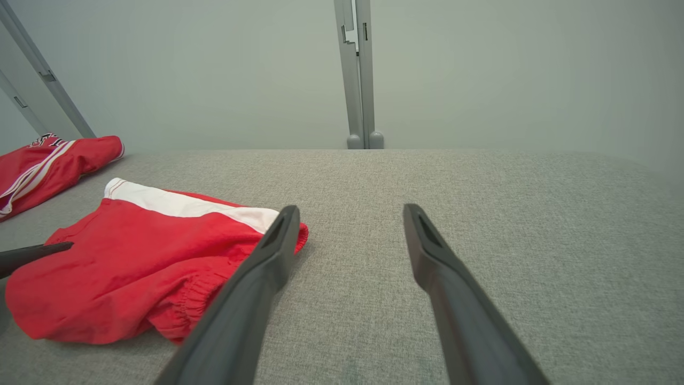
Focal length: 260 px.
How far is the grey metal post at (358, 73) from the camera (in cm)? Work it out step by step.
True size ≈ 7.0 cm
Edges: (342, 75), (372, 73)
Size in pixels = √((372 - 342)² + (75 - 73)²) = 30 px
Depth = focal length · true size / size in pixels = 260 · 7.0 / 30 = 60.7 cm
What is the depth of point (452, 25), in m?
0.512
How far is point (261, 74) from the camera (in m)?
0.637
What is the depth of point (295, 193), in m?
0.310
